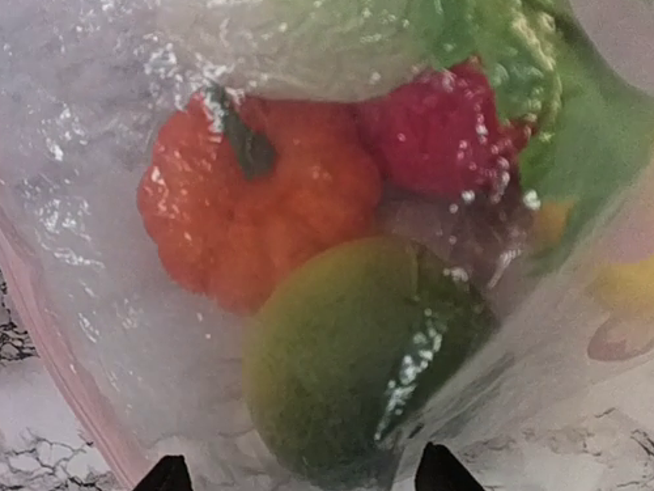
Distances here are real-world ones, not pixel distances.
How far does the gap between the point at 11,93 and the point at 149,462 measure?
0.271m

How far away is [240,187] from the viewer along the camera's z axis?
0.420 feet

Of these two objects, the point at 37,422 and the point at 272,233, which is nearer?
the point at 272,233

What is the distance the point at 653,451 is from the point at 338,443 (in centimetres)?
12.9

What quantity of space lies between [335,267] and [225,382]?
84 millimetres

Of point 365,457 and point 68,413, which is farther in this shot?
point 68,413

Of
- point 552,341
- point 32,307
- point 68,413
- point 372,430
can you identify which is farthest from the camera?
point 32,307

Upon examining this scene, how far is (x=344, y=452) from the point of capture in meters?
0.106

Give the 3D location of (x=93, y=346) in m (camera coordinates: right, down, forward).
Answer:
(-0.106, 0.046, 0.184)

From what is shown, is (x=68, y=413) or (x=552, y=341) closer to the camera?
(x=552, y=341)

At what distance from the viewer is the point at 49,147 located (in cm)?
22.8

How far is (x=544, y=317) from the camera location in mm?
147

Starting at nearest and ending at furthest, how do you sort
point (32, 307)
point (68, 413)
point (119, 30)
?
point (68, 413) → point (32, 307) → point (119, 30)

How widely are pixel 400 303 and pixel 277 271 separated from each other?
0.115ft

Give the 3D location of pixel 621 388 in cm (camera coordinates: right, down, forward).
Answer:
(11.2, 5.3, 14.0)

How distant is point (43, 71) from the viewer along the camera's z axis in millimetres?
255

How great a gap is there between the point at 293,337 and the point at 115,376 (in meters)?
0.112

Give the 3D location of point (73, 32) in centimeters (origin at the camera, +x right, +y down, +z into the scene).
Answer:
(-17.8, -15.3, 26.0)

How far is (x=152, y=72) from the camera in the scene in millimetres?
227

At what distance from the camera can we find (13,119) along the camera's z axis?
0.246 meters

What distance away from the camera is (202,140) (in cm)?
13.2

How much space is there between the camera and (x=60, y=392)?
0.590ft

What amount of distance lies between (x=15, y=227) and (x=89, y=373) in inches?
4.16
